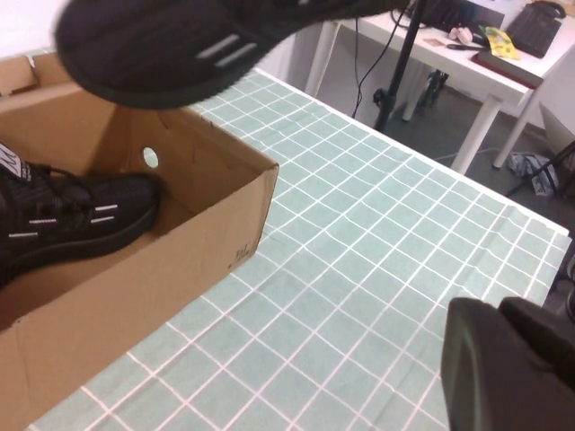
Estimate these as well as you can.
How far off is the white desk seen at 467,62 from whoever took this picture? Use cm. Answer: 116.6 cm
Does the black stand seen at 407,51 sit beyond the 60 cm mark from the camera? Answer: yes
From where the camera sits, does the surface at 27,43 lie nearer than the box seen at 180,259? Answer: no
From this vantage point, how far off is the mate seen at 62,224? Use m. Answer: 0.485 m
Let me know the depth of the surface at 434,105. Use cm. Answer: 246.9 cm
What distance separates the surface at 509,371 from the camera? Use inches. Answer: 3.2 in
